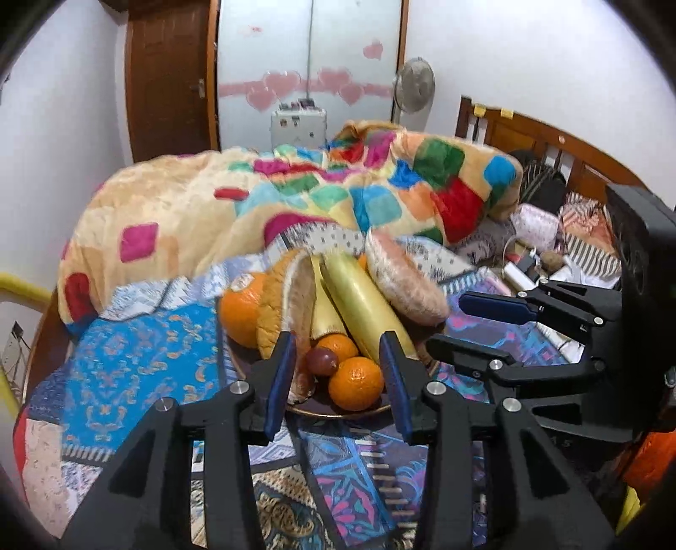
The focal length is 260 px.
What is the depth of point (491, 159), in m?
0.528
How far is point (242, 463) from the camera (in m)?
0.049
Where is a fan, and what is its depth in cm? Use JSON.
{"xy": [414, 81], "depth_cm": 132.5}
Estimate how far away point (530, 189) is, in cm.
80.9
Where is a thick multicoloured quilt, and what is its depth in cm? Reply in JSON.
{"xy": [167, 216], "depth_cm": 43.6}
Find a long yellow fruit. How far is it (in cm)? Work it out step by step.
Location: (364, 310)
Endpoints: (345, 322), (384, 298)
Apparent size = √((384 - 345)² + (322 - 298)²) = 46 px
Physical size ≈ 3.5 cm
Depth = focal length · physical size / apparent size = 260 · 3.5 / 46 = 19.8 cm
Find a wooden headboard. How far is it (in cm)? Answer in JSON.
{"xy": [510, 130], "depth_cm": 103.1}
